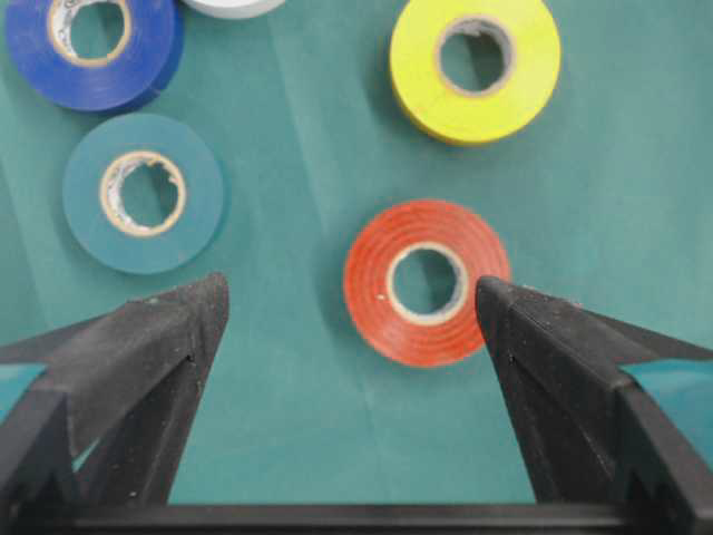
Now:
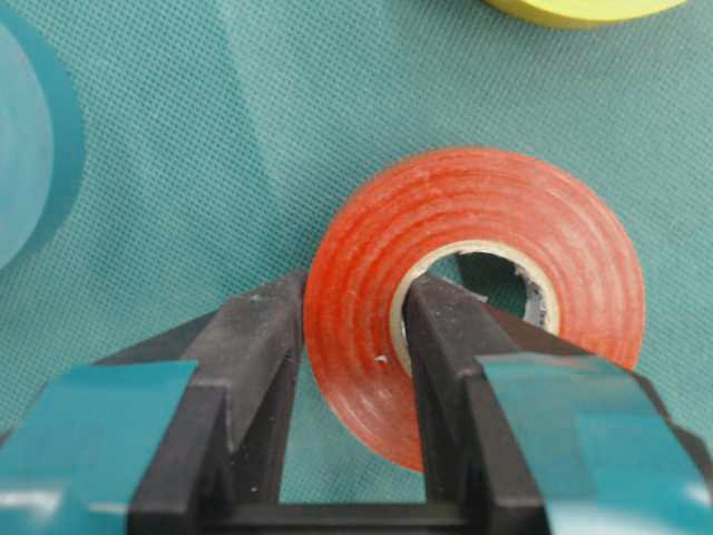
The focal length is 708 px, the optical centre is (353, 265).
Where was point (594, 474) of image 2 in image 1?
on the gripper
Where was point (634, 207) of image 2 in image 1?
[504, 232]
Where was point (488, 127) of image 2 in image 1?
[429, 192]
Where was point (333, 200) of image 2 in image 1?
[354, 226]
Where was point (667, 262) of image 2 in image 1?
[523, 260]
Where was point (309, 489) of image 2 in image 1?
[338, 384]
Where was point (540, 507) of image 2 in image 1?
on the gripper
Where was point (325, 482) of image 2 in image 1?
[347, 380]
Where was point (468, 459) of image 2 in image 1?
on the gripper
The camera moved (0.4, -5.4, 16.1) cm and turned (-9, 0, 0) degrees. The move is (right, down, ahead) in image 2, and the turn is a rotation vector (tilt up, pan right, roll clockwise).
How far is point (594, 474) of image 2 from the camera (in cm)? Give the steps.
In image 1: it moves with the camera, so can't triangulate
Estimated depth ≈ 7.1 cm
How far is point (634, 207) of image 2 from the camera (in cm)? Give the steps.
In image 1: (504, 232)
Lens distortion: small
Without the rotation = (504, 232) rotated by (9, 0, 0) degrees = (507, 119)
Parallax in x = 507 - 634 = -127 px
Pixels from centre = 507 - 353 = 154 px
Depth = (focal length × move right - pixels from centre × move ahead) / parallax = (708 × 0.4 - 154 × 16.1) / (-127) = (283.2 - 2479.4) / (-127) = -2196.2 / (-127) = 17.3 cm
